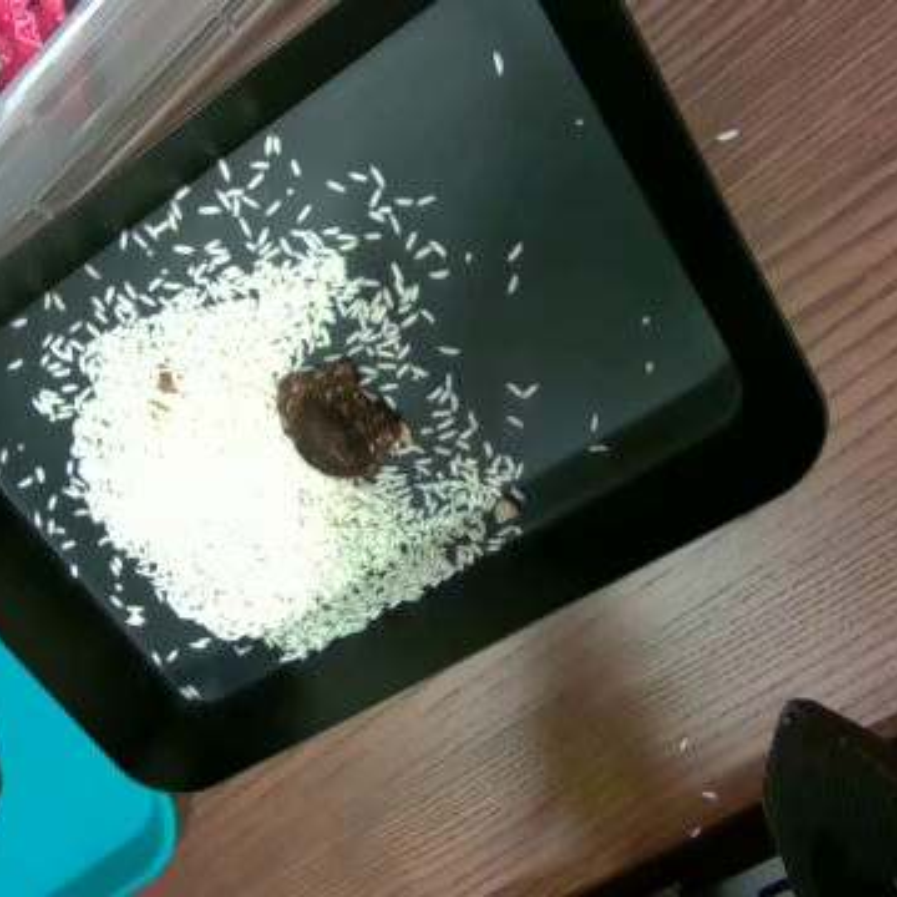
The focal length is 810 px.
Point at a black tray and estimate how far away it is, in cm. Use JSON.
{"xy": [713, 422], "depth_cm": 27.8}
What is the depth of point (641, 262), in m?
0.261
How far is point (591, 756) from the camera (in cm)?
33.5
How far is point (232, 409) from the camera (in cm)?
28.5
